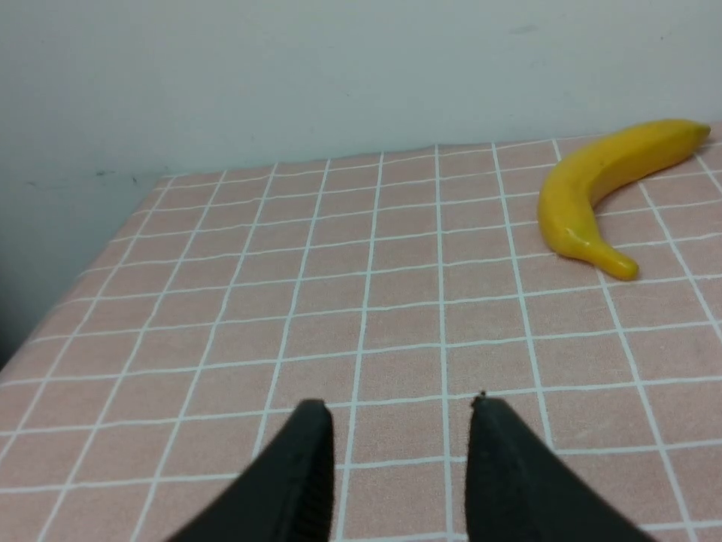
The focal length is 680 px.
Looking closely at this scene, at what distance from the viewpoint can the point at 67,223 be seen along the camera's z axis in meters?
0.65

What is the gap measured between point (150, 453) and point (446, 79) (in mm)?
355

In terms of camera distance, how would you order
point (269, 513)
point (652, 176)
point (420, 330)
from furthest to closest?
point (652, 176) > point (420, 330) > point (269, 513)

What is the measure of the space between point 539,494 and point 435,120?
1.631ft

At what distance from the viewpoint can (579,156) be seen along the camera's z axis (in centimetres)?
44.6

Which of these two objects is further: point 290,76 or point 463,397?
point 290,76

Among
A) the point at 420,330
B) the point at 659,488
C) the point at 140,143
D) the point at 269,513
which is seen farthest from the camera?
the point at 140,143

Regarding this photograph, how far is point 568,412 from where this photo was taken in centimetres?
30.9

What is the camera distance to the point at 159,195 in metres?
0.56

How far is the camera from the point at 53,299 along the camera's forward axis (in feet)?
2.34

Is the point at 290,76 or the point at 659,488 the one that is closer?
the point at 659,488

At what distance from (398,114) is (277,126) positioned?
0.10 meters

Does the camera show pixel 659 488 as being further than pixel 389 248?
No

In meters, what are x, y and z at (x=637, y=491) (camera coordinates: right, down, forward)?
(0.111, 0.089, 0.270)

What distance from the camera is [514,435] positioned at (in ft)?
0.32

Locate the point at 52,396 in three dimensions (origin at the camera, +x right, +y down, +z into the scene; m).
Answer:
(-0.166, 0.067, 0.373)

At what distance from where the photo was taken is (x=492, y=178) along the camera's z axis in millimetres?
504

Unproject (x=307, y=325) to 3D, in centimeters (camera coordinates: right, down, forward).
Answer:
(-3.1, 3.1, 39.2)

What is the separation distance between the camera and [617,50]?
0.51 metres

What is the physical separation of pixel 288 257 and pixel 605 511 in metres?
0.39

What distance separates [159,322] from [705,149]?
399mm

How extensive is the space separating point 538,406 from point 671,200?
207 mm

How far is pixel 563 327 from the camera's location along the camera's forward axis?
35.7cm
